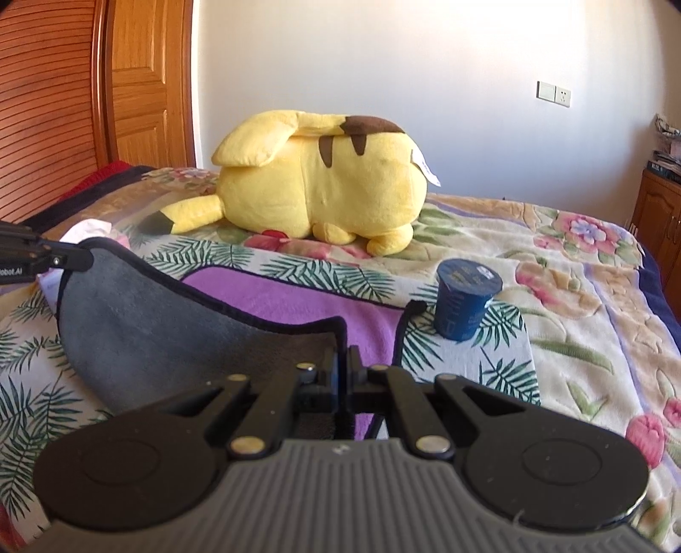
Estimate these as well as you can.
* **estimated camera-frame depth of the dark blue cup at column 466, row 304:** 0.275 m
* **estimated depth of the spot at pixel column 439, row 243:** 0.528 m
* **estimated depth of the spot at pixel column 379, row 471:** 0.049 m
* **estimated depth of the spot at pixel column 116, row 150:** 0.707 m
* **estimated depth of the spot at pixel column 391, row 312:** 0.331 m
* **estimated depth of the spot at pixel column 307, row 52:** 1.241 m
